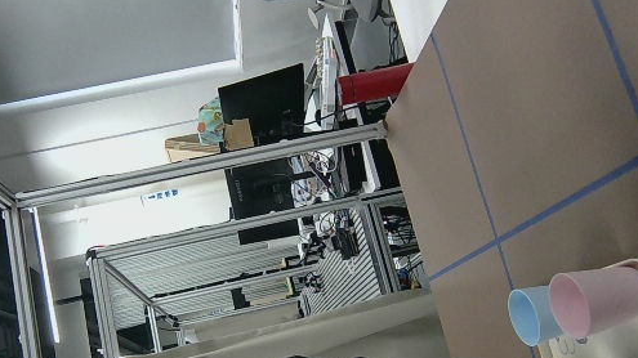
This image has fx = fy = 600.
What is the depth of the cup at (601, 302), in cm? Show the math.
Physical span ≈ 6.5 cm
Opposite edges: (597, 270), (605, 328)
Apparent span = √((605 - 597)² + (328 - 270)²) = 59 px
Depth = focal length × physical span / apparent span = 600 × 6.5 / 59 = 66.1 cm
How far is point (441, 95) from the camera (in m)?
1.096
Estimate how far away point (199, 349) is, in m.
1.951
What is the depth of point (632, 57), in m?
0.611
